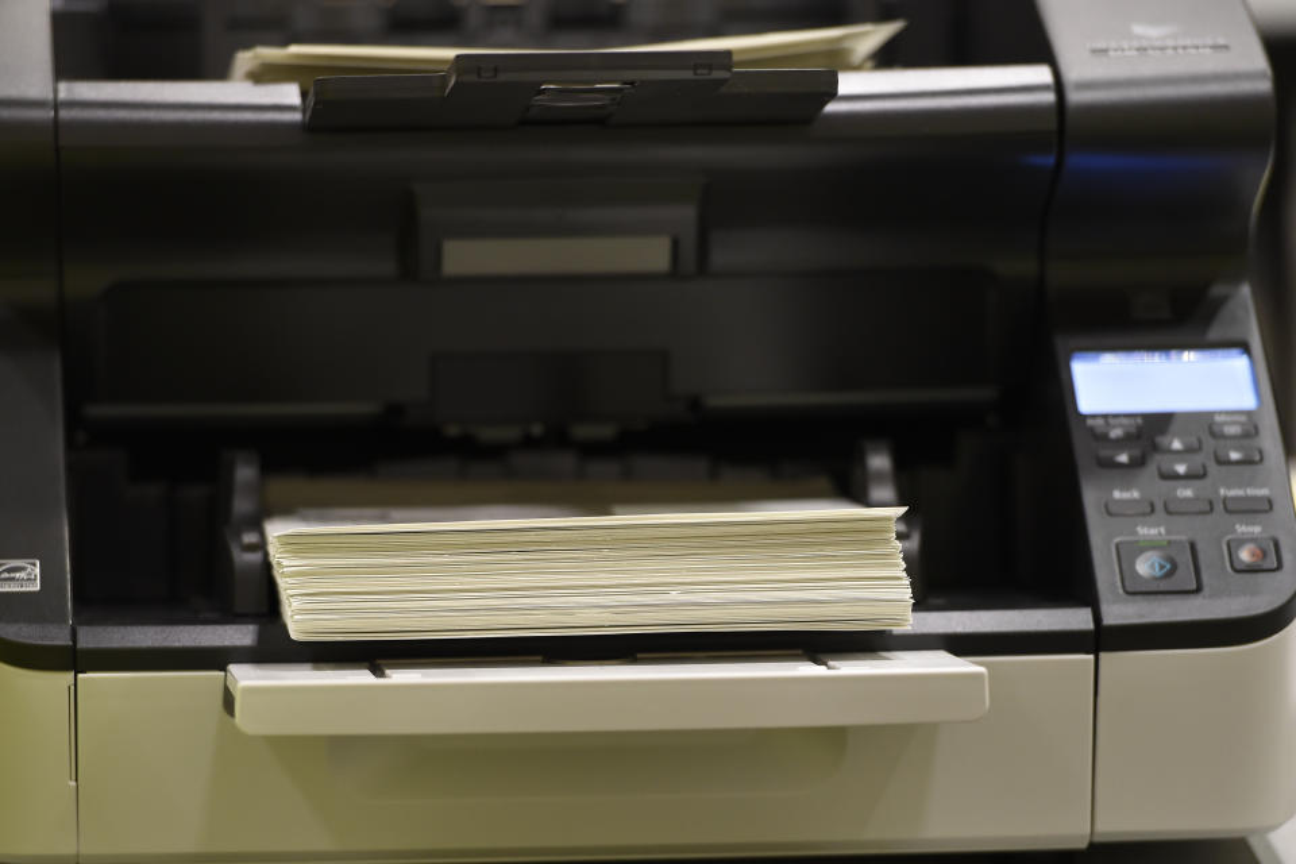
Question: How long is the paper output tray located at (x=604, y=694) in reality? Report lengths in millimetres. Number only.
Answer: 250

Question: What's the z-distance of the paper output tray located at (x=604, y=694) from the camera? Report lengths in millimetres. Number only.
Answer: 770

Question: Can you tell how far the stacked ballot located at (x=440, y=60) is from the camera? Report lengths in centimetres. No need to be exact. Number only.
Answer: 86

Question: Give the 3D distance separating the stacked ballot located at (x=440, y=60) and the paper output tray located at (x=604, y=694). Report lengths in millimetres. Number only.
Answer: 246

